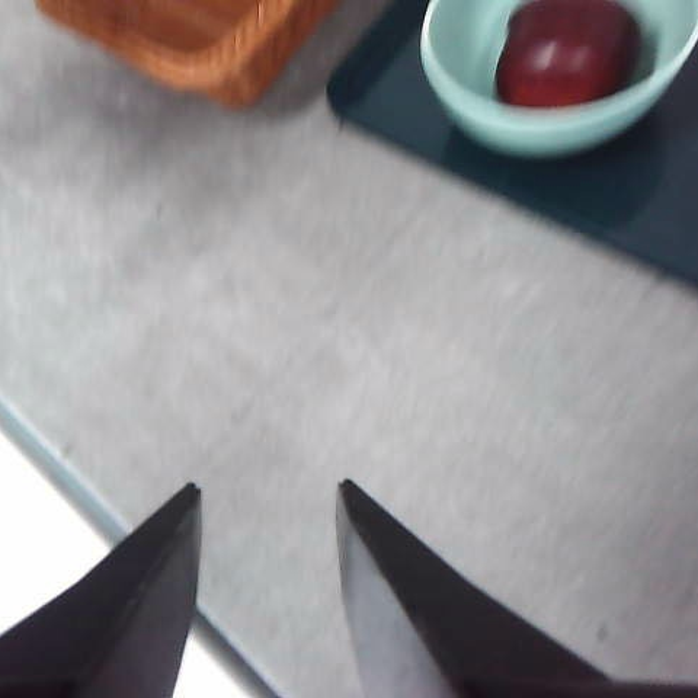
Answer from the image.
**Question:** If the photo were rotated 360 degrees, which side would the teal bowl at [463, 39] end up on, left or right?
A: left B: right
**Answer:** B

**Question:** Which way should the camera turn, right or left, for the wicker basket at [223, 50] to leave the frame before whatever is at the centre of the current view does?
A: left B: right
**Answer:** B

